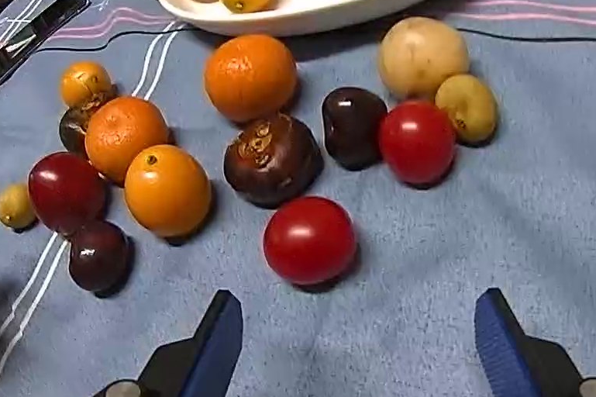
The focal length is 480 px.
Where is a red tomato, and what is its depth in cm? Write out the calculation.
Location: (308, 242)
Endpoints: (265, 257), (353, 227)
Size in pixels = sqrt((353 - 265)^2 + (257 - 227)^2) = 93 px
Actual size ≈ 3.2 cm
Distance from the camera = focal length * actual size / size in pixels = 480 * 3.2 / 93 = 16.5 cm
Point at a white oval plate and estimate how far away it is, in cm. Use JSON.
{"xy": [342, 21], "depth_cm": 24.1}
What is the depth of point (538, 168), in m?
0.181
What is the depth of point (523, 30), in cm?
23.5
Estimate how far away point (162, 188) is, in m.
0.176
